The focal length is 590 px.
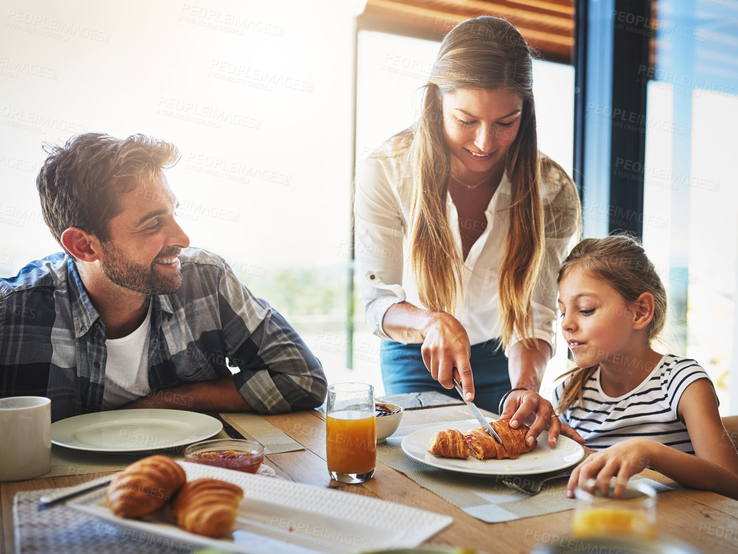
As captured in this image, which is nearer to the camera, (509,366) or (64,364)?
(64,364)

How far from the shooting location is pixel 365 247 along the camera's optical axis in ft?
6.45

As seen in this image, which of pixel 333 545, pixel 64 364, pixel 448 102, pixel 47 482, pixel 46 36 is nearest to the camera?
pixel 333 545

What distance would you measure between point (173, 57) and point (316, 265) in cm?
151

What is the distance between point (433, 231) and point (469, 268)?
0.69 ft

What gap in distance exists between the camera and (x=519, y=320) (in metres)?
1.85

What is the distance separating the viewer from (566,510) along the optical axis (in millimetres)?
884

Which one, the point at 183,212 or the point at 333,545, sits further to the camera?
the point at 183,212

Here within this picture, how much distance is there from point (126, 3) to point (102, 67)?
36cm

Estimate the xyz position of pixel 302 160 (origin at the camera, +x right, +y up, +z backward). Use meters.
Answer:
(-0.41, 0.71, -3.61)

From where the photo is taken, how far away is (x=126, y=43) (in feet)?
9.97

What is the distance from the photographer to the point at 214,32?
325 centimetres

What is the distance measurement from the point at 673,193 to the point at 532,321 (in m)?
1.63

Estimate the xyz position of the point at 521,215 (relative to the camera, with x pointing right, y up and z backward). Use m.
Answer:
(0.49, 0.20, -1.92)

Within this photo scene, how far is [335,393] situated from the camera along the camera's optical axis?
1007 mm

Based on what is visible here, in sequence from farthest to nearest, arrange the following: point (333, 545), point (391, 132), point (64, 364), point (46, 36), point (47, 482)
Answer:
point (391, 132), point (46, 36), point (64, 364), point (47, 482), point (333, 545)

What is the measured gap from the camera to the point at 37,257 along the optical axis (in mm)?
2911

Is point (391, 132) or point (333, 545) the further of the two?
point (391, 132)

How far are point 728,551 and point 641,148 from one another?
9.08 feet

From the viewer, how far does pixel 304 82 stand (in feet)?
11.2

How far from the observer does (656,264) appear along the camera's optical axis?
3.07 m

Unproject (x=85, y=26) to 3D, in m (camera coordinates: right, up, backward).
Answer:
(-1.40, 1.23, -2.91)

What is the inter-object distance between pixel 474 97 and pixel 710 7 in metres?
1.90
